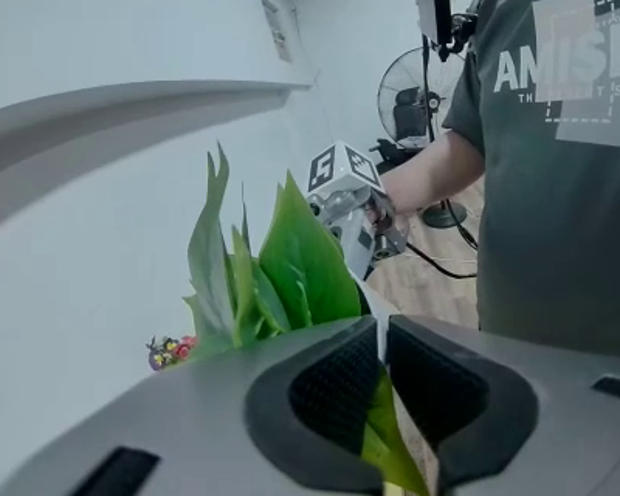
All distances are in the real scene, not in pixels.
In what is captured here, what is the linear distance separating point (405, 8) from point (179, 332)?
3022 mm

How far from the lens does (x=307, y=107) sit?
2.133m

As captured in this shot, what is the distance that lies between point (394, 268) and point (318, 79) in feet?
6.968

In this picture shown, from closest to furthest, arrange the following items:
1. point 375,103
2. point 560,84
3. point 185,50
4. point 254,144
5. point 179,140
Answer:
point 560,84
point 185,50
point 179,140
point 254,144
point 375,103

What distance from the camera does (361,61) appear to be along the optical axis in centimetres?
192.5

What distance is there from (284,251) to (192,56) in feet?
3.220

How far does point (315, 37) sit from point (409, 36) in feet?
3.344

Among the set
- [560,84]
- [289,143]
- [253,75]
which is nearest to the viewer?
[560,84]

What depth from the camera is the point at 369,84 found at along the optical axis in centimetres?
203.6

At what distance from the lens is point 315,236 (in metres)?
0.115

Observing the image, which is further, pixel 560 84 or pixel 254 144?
pixel 254 144

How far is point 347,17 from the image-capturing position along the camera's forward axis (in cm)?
170.9

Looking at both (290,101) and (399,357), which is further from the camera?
(290,101)

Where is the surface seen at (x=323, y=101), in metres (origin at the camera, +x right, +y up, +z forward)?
(0.072, 1.596, 2.287)

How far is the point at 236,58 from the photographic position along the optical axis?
948mm

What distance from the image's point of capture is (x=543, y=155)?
10.5 centimetres

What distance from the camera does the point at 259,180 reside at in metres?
1.313

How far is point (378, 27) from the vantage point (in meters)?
1.668

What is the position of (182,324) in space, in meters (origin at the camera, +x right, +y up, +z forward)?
(-0.408, -0.246, 0.745)

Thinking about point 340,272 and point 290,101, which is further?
point 290,101

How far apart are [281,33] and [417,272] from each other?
2316 millimetres

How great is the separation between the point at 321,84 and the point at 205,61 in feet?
6.094

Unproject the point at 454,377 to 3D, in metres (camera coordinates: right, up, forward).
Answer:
(0.042, -0.043, 0.061)
